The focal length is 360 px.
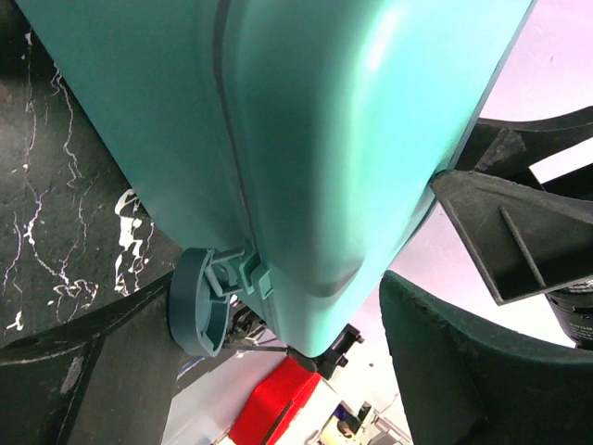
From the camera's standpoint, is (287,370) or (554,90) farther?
(287,370)

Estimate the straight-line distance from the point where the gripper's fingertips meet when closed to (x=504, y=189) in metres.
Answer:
0.113

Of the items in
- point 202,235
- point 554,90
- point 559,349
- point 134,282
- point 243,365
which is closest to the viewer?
point 559,349

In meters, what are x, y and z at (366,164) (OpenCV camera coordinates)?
(0.020, -0.016, 0.095)

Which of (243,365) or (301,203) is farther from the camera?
(243,365)

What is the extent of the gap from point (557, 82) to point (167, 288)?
674 millimetres

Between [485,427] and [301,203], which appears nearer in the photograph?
[485,427]

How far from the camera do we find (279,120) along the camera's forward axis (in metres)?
0.081

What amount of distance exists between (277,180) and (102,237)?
185 mm

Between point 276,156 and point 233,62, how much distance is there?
24 millimetres

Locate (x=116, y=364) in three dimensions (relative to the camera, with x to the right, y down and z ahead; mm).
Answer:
(-39, 32, 82)

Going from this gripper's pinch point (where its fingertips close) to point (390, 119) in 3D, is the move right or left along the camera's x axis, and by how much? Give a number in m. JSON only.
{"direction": "right", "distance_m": 0.027}

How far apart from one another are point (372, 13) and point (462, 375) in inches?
2.85

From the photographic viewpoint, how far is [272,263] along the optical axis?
13.7 cm

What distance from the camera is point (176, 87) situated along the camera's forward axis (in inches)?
4.18

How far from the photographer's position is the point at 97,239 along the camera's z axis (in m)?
0.235

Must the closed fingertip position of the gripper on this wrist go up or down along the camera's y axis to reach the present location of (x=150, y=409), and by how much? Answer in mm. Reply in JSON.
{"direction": "down", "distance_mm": 33}

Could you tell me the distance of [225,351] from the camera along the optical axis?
55.4 cm

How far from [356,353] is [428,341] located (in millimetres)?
461

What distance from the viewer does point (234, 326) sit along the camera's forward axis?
0.520 m

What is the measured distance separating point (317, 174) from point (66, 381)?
0.218ft

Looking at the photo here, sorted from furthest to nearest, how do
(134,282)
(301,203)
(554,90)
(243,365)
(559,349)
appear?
(243,365) > (554,90) > (134,282) > (301,203) > (559,349)

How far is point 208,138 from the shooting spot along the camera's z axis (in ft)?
0.363

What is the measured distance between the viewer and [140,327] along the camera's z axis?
0.094 m

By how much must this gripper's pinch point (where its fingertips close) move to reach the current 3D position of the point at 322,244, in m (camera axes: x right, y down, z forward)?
(0.012, -0.013, -0.037)

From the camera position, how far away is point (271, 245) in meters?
0.129

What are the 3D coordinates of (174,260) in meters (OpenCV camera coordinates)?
(-0.101, 0.031, 0.318)
